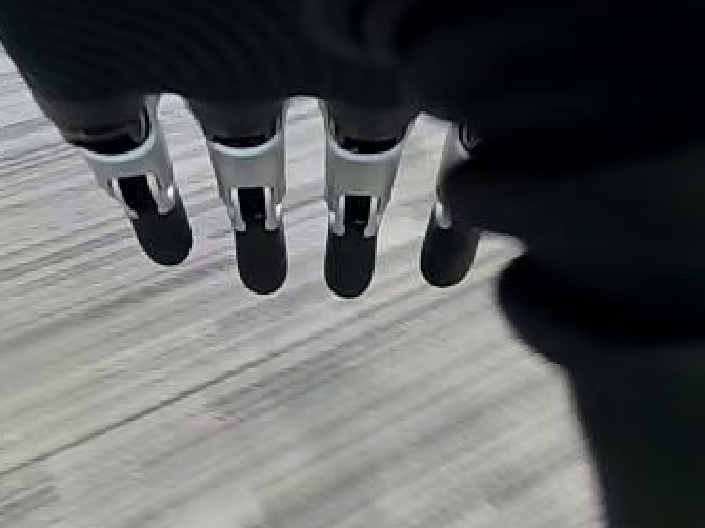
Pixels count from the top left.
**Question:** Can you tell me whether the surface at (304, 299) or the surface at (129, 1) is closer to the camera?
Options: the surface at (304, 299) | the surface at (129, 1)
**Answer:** the surface at (129, 1)

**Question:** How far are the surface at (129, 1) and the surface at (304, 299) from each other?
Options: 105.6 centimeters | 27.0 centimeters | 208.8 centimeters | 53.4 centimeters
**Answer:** 53.4 centimeters

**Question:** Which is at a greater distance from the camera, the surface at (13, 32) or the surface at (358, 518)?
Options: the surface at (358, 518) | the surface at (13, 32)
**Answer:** the surface at (358, 518)

